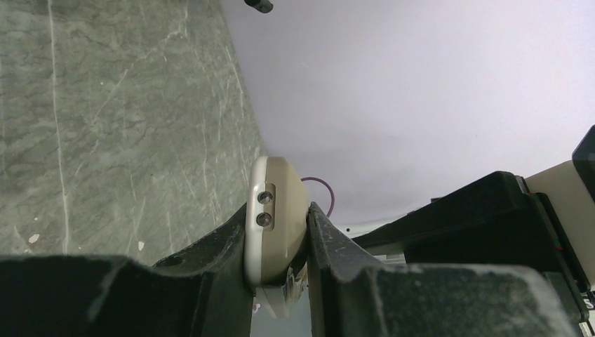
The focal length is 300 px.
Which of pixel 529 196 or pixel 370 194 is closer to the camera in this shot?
pixel 529 196

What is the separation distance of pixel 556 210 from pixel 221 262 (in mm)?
169

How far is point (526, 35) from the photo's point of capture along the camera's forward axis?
1.859ft

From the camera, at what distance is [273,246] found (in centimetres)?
10.1

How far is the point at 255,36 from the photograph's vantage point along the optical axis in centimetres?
67.7

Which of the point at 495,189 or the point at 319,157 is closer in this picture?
the point at 495,189

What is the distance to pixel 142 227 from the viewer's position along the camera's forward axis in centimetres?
34.2

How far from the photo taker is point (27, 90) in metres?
0.255

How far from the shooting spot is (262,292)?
105 millimetres

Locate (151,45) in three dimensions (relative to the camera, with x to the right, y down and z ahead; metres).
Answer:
(-0.200, -0.172, 0.412)

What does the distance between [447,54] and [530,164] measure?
0.982 ft

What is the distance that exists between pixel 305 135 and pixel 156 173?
16.12 inches

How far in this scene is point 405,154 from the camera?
2.251 feet

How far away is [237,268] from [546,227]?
0.490ft

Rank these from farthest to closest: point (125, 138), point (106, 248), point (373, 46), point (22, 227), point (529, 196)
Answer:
point (373, 46)
point (125, 138)
point (106, 248)
point (22, 227)
point (529, 196)

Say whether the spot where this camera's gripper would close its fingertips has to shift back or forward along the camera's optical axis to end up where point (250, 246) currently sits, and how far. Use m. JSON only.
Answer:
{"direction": "back", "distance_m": 0.049}

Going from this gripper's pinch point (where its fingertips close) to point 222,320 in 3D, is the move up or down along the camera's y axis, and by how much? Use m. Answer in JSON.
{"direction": "down", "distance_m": 0.018}

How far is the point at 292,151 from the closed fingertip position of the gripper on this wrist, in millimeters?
601

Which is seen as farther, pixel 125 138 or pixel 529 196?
pixel 125 138

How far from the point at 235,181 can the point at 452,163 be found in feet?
1.557

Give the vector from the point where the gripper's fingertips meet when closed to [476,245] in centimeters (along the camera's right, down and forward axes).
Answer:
(10.9, 2.5, 2.3)

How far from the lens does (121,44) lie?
36.2 centimetres

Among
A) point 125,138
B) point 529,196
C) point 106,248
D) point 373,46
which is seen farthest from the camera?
point 373,46

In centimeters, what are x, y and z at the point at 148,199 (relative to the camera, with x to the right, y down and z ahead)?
(-17.6, 3.5, 35.8)

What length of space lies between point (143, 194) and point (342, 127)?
1.529 ft

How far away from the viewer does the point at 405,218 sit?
18.2 cm

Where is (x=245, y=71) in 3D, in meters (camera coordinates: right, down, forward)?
(-0.120, -0.229, 0.705)
